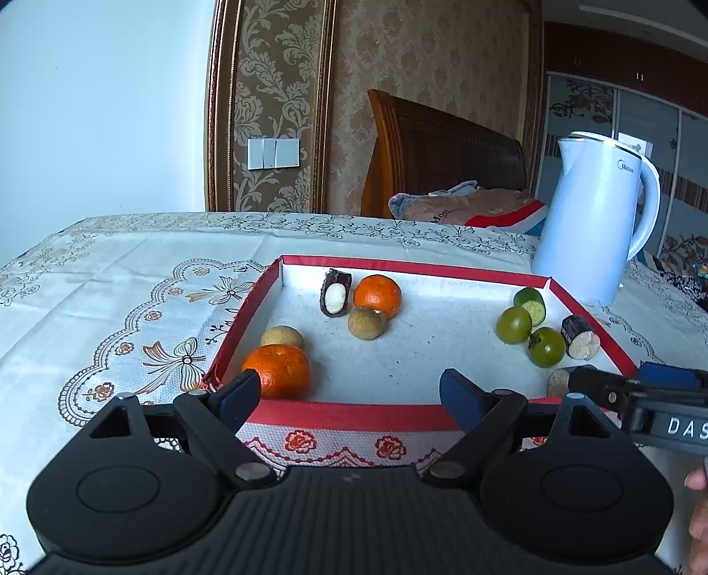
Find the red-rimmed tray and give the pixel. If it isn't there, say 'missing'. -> (354, 415)
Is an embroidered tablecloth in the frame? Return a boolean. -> True
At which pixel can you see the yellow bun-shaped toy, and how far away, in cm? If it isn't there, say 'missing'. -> missing
